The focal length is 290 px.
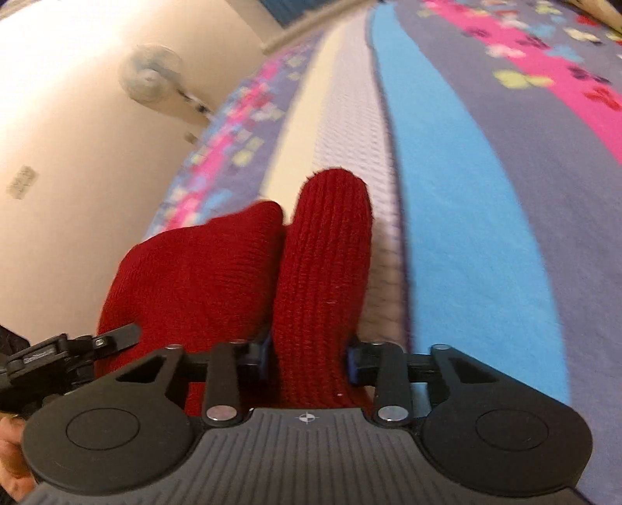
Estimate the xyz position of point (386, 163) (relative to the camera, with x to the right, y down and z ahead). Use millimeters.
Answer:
(83, -102, 289)

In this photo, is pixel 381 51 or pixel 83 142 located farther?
pixel 83 142

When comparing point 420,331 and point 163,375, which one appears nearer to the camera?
point 163,375

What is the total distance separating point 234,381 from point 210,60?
83.67 inches

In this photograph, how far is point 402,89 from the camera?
36.3 cm

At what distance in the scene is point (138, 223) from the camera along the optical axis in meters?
1.437

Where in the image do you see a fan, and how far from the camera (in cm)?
(149, 75), 134.5 cm

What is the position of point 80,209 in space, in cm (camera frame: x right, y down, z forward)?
(-116.1, -25.4, 113.8)

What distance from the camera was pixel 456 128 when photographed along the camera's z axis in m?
0.255

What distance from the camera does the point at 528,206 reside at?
0.168m

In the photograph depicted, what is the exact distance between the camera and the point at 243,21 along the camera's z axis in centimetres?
135.1

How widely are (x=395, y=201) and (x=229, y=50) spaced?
1929mm

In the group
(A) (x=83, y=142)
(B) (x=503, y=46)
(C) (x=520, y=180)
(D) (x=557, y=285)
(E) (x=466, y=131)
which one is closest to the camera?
(D) (x=557, y=285)

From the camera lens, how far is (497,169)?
0.659 feet

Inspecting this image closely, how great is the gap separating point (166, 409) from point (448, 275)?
0.184m

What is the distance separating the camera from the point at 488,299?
158 millimetres

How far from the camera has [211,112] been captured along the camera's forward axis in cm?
181.7

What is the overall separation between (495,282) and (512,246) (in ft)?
0.100
